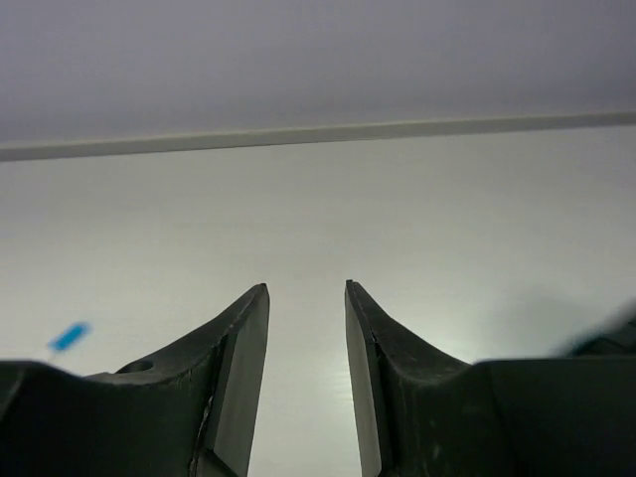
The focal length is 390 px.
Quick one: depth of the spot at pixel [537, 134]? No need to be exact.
Approx. 459 mm.
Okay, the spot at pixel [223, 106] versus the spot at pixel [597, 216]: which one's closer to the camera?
The spot at pixel [597, 216].
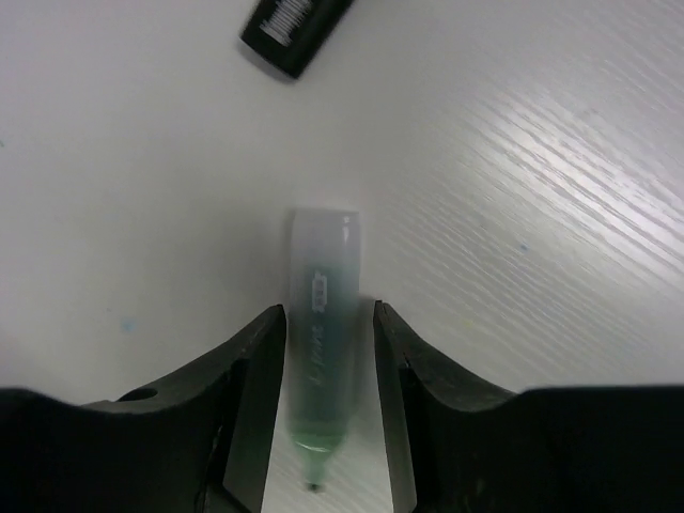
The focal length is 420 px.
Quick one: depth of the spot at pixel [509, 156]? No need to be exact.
Approx. 140 mm.
